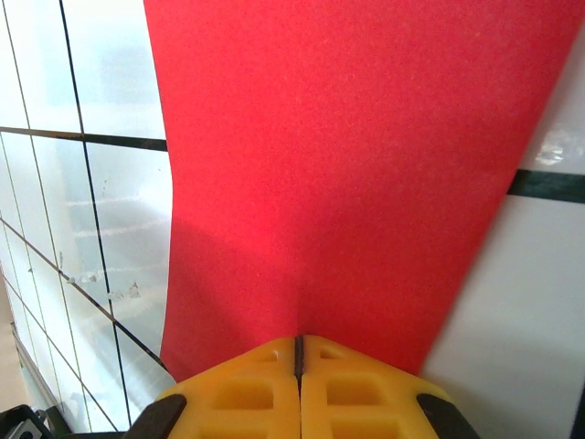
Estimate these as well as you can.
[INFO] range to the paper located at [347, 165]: 7.2 cm.
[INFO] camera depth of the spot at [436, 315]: 6.7 cm.
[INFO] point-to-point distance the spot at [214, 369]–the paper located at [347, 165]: 4.9 cm.
